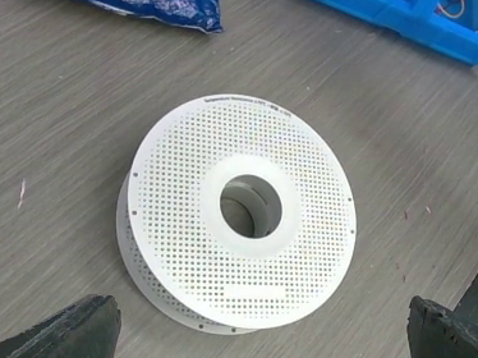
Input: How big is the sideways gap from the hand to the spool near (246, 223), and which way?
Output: Left: 1.9 centimetres.
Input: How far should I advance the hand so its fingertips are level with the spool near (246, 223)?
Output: 24.0 centimetres.
